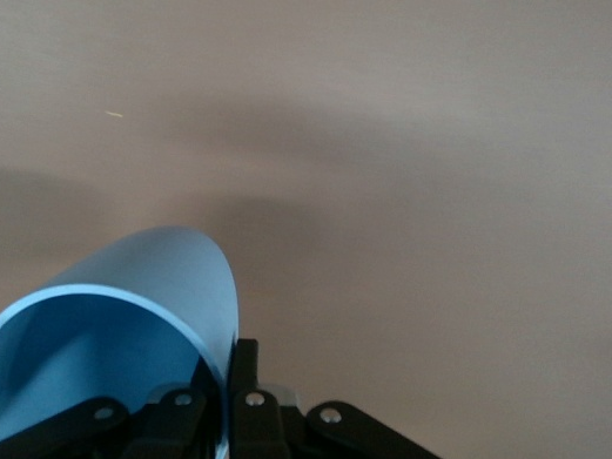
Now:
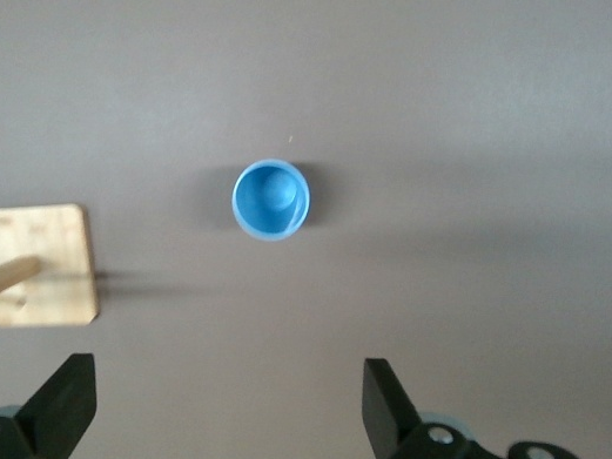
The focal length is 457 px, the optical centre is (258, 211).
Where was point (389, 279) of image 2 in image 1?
hidden
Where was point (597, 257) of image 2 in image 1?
[485, 340]
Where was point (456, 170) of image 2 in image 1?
[359, 213]
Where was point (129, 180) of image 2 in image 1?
out of view
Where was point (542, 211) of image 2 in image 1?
[445, 281]
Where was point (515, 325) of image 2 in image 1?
[381, 417]
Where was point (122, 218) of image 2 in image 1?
out of view
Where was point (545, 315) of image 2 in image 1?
[416, 404]
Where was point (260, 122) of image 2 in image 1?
[54, 70]
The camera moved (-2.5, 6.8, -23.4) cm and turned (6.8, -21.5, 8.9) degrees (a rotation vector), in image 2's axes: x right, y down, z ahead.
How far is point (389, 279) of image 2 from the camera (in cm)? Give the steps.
In image 1: hidden, so can't triangulate
Depth by eye ≈ 57.0 cm
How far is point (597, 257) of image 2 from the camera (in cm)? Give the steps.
In image 1: (485, 340)
Lens distortion: small
With the camera's turn undone = (485, 340) rotated by (-6.8, 21.5, -8.9) degrees = (818, 391)
Parallax in x = 818 - 597 = 221 px
Pixels from centre = 818 - 258 = 560 px
Depth = (focal length * move right - pixels from centre * move ahead) / parallax = (457 * (-2.5) - 560 * (-23.4)) / 221 = (-1142.5 - (-13104)) / 221 = 11961.5 / 221 = 54.1 cm
